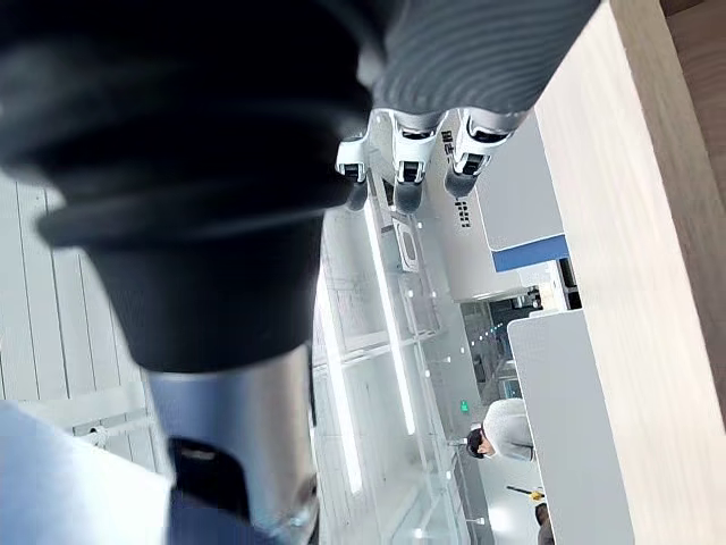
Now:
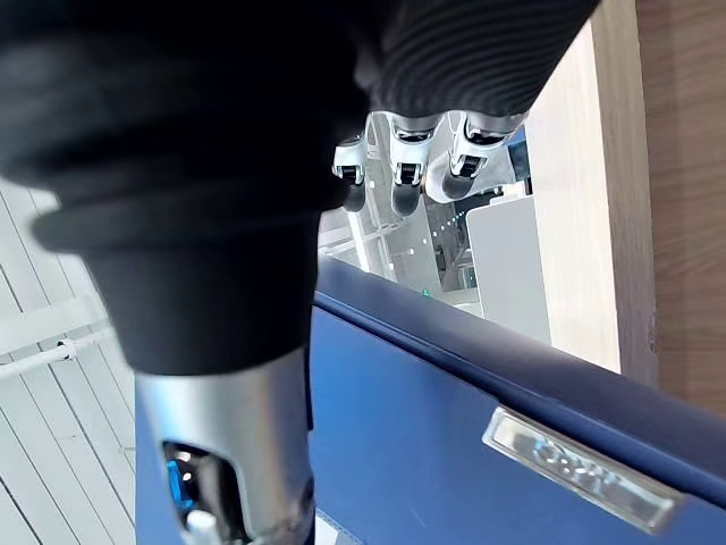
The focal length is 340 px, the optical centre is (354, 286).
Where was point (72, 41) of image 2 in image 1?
on the gripper
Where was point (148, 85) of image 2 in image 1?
on the gripper
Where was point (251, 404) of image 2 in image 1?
moved
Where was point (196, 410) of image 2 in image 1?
moved
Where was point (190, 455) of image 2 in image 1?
moved
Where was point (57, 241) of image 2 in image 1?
on the gripper
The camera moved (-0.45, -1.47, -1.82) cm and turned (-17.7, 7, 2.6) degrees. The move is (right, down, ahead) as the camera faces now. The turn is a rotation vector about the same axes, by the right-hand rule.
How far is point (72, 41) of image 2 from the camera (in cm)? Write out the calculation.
Match in image 1: it moves with the camera, so can't triangulate
Depth ≈ 3.8 cm
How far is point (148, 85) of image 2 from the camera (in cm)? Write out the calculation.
Match in image 1: it moves with the camera, so can't triangulate
Depth ≈ 4.2 cm
